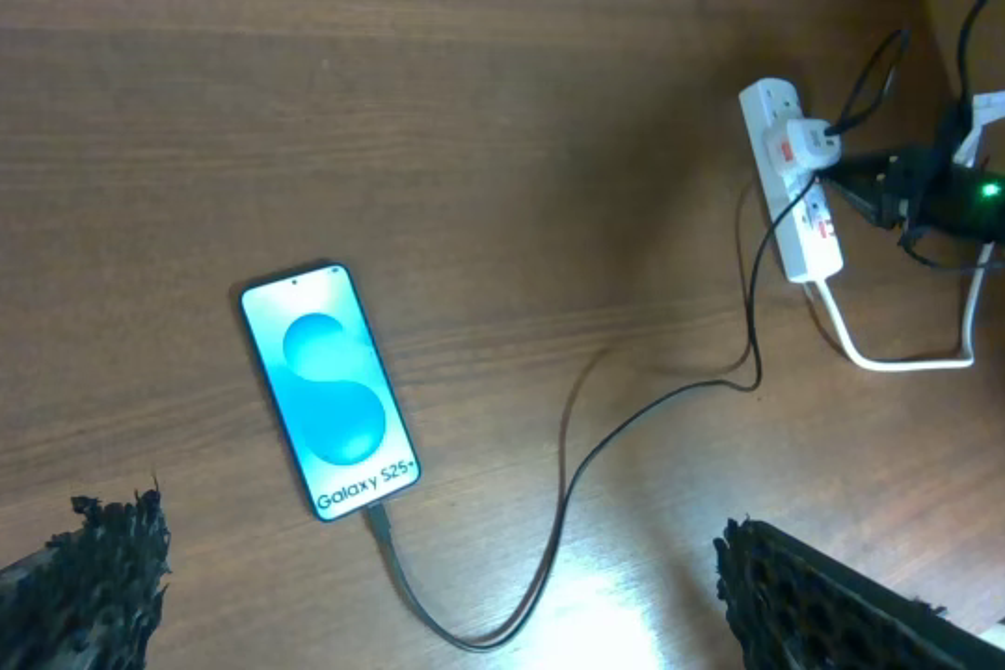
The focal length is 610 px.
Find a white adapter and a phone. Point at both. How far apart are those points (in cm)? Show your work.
White adapter: at (795, 149), depth ≈ 56.1 cm
Phone: at (302, 309), depth ≈ 39.8 cm
Difference across the image ≈ 44.8 cm
Depth difference = 56.1 − 39.8 = 16.3 cm
Distance = √(difference across the image² + depth difference²) = √(44.8² + 16.3²) = 47.7 cm
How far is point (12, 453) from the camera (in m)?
0.329
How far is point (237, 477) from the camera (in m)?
0.373
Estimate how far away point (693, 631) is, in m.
0.490
